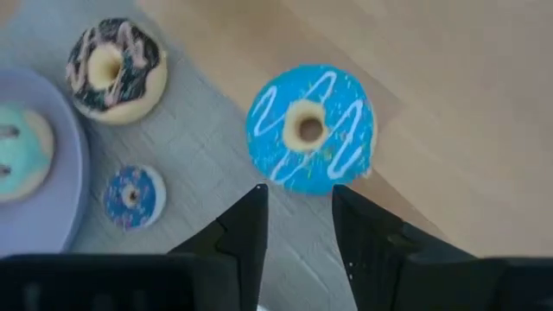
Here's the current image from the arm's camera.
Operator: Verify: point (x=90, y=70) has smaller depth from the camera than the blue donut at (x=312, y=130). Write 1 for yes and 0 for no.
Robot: 0
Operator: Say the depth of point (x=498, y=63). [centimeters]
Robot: I'd estimate 18.1 centimeters.
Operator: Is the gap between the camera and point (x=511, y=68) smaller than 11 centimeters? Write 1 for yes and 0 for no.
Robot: 0
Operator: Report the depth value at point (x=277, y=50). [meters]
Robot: 0.215 meters from the camera.
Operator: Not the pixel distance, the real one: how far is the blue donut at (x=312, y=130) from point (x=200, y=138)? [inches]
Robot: roughly 3.6 inches
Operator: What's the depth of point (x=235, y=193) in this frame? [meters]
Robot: 0.209 meters, roughly.
